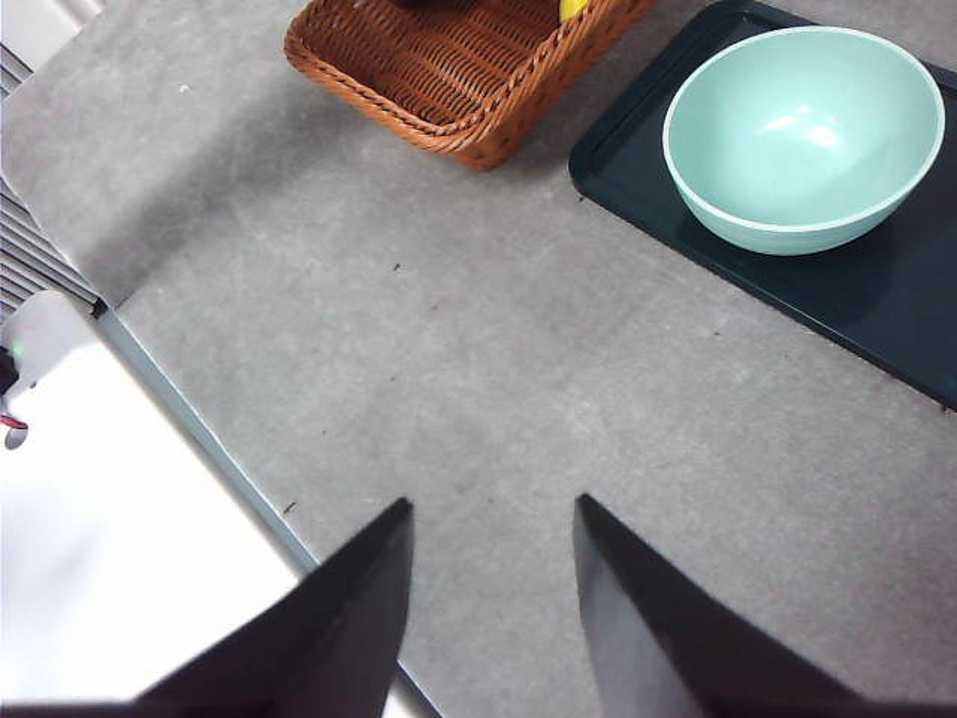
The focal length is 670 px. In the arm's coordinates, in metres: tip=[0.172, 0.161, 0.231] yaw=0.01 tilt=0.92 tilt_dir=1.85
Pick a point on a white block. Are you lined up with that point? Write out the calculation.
White block: at (105, 552)
Where the gripper would land if lowered vertically: (644, 643)
Error right in the image ≈ -0.307 m
Error up in the image ≈ 0.056 m
Image right, in the arm's axes = (cos(yaw), sin(yaw)) = (cos(0.01), sin(0.01)) = (1.000, 0.010)
Image up, in the arm's axes = (-sin(yaw), cos(yaw)) = (-0.010, 1.000)
Move = error right * image right + error up * image up = -0.307 * (1.000, 0.010) + 0.056 * (-0.010, 1.000) = (-0.308, 0.053) m
New position = tip + move = (0.172, 0.161) + (-0.308, 0.053) = (-0.136, 0.214) m
Length of the move = sqrt((-0.308)^2 + 0.053^2) = 0.313 m
Lined up (within 0.02 m)? 0.313 >= 0.02, so no
